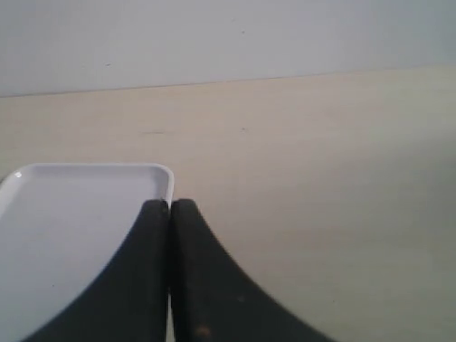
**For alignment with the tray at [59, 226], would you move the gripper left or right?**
Left.

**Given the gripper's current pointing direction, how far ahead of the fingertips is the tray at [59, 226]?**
277 mm.

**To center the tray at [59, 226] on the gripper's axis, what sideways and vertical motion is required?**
104 mm to the left / 192 mm down.

